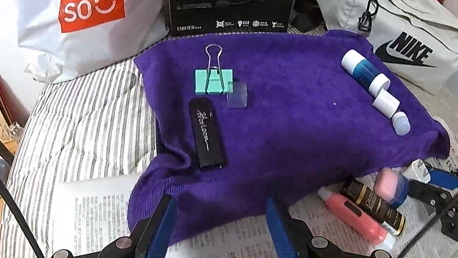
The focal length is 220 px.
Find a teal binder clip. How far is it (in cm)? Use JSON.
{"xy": [213, 79], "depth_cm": 23.6}
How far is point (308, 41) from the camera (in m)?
0.286
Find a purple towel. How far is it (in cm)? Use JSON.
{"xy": [309, 128], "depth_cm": 21.6}
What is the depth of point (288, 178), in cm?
14.8
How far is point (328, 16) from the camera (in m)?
0.333
